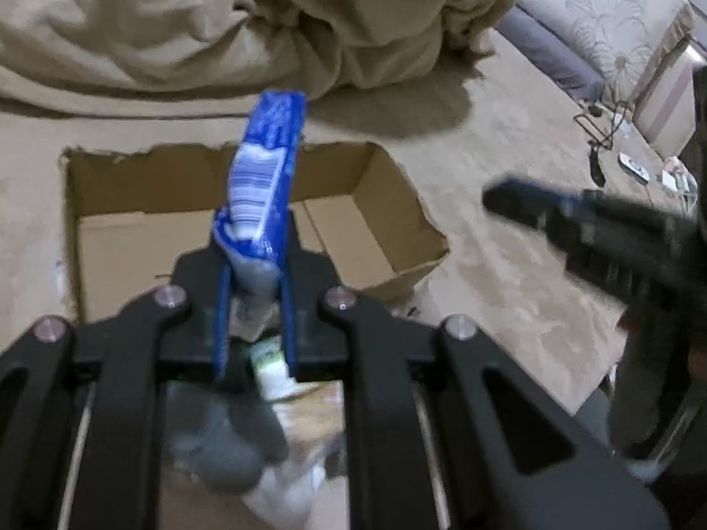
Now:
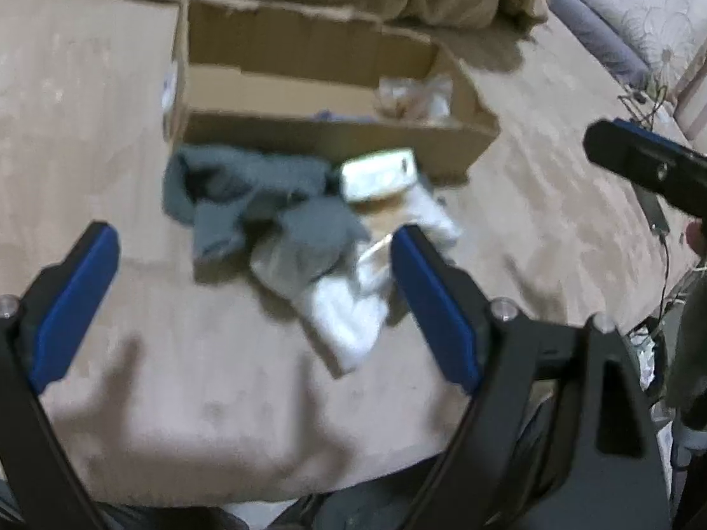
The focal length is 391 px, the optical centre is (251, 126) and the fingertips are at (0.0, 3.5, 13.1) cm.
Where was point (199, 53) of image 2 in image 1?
[93, 205]
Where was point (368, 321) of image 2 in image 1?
[301, 497]
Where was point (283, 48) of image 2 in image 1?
[188, 185]
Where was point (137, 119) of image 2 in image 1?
[39, 293]
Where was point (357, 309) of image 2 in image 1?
[288, 493]
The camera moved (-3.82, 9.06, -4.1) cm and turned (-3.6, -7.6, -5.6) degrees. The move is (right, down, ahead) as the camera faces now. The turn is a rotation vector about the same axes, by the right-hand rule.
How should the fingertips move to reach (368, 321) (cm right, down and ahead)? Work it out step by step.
Match in image 1: (301, 497)
Lens distortion: too large to triangulate
Estimated depth ≈ 18.5 cm
Right of the camera ≈ 6.3 cm
Down from the camera ≈ 10.5 cm
Offset = (right, down, depth) − fingertips = (6.3, 10.5, 18.5) − (0.0, 3.5, 13.1) = (6.3, 7.0, 5.4) cm
Would closing now pinch that exact spot? no
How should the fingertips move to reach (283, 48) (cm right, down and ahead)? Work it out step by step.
Match in image 1: (188, 185)
Lens distortion: small
With the camera's turn undone = (188, 185) rotated by (3.6, 7.6, 5.6) degrees = (236, 156)
Disparity in y = 156 − 48 = 108 px
Pixels from centre = 156 − 126 = 30 px
Depth = (focal length × move down − pixels from centre × move ahead) / disparity = (391 × 9.06 − 30 × (-4.1)) / 108 = (3542.46 − (-123)) / 108 = 3665.46 / 108 = 33.9 cm
Right of the camera = (x − centre x) × depth / focal length = (283 − 251) × 33.9 / 391 = 2.8 cm
Down from the camera = (y − centre y) × depth / focal length = (48 − 126) × 33.9 / 391 = -6.8 cm
Offset = (right, down, depth) − fingertips = (2.8, -6.8, 33.9) − (0.0, 3.5, 13.1) = (2.8, -10.3, 20.8) cm
Would closing now pinch that exact spot? no
